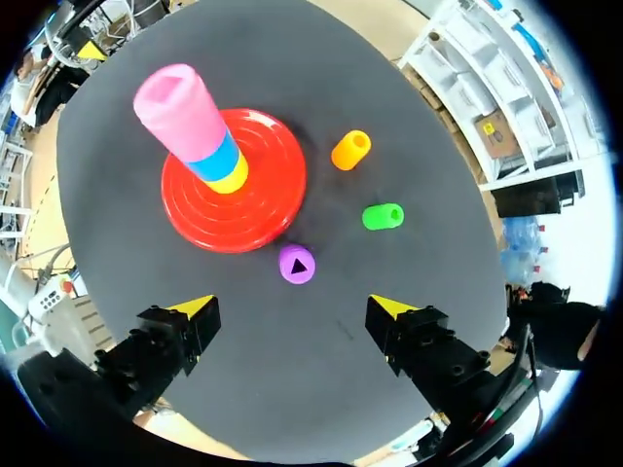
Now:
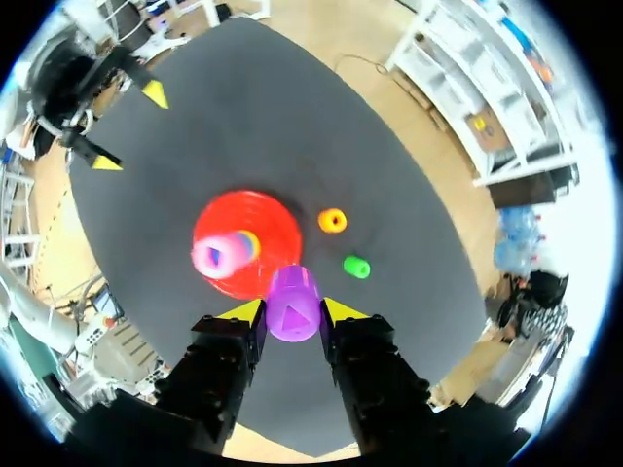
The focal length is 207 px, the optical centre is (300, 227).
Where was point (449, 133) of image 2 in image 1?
[457, 135]
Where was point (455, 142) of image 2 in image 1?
[463, 145]
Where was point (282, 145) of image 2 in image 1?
[294, 77]
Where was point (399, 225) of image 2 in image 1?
[427, 179]
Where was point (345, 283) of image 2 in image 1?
[363, 243]
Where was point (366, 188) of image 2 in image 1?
[389, 131]
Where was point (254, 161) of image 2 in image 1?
[260, 88]
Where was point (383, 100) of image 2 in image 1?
hidden
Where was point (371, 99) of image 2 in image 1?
hidden
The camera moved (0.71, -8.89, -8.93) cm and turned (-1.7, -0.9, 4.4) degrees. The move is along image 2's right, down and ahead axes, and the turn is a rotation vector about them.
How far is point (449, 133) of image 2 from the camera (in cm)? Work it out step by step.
Same point in image 1: (457, 135)
Lens distortion: too large to triangulate
Estimated depth ≈ 112.0 cm
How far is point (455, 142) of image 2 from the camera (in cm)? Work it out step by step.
Same point in image 1: (463, 145)
Lens distortion: too large to triangulate
Estimated depth ≈ 112.3 cm
